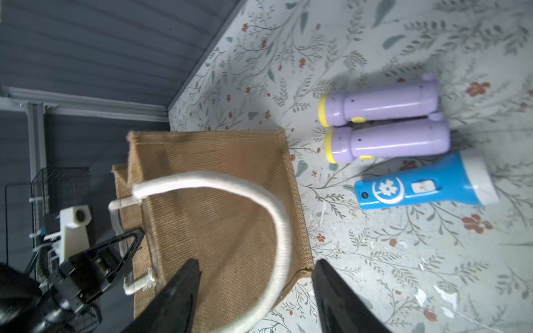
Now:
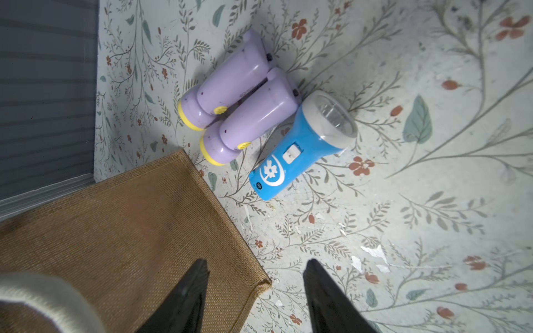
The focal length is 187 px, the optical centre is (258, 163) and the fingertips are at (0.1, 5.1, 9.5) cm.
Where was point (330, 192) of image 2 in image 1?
[428, 230]
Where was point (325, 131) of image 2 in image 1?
[481, 185]
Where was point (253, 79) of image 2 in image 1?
[412, 111]
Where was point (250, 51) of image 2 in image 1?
[428, 90]
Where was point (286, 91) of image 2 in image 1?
[447, 136]
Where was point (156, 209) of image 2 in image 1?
[259, 170]
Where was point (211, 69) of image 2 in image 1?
[356, 80]
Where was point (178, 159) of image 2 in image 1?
[277, 137]
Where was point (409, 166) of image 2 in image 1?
[530, 245]
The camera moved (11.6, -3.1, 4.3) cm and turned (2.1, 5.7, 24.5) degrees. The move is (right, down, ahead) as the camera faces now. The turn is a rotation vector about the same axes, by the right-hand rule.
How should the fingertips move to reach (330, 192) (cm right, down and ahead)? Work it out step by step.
Match in image 1: (428, 230)
Lens distortion: small
Without the rotation = (428, 230) rotated by (-2.1, -5.7, -24.5) degrees = (410, 164)
Disparity in x = 410 - 330 = 80 px
Pixels from centre = 410 - 258 = 152 px
Depth = (focal length × move right - pixels from centre × move ahead) / disparity = (187 × 11.6 - 152 × 4.3) / 80 = (2169.2 - 653.6) / 80 = 1515.6 / 80 = 18.9 cm
Right of the camera ≈ 7.3 cm
Down from the camera ≈ 2.7 cm
From the fingertips = (right, down, depth) - fingertips = (7.3, 2.7, 18.9) - (0.1, 5.1, 9.5) = (7.2, -2.4, 9.4) cm
Between the fingers? no
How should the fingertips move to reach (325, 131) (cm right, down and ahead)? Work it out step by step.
Match in image 1: (481, 185)
Lens distortion: small
Without the rotation = (481, 185) rotated by (-2.1, -5.7, -24.5) degrees = (432, 108)
Disparity in x = 432 - 325 = 107 px
Pixels from centre = 432 - 258 = 174 px
Depth = (focal length × move right - pixels from centre × move ahead) / disparity = (187 × 11.6 - 174 × 4.3) / 107 = (2169.2 - 748.2) / 107 = 1421 / 107 = 13.3 cm
Right of the camera ≈ 4.8 cm
Down from the camera ≈ -2.1 cm
From the fingertips = (right, down, depth) - fingertips = (4.8, -2.1, 13.3) - (0.1, 5.1, 9.5) = (4.7, -7.2, 3.8) cm
Between the fingers? no
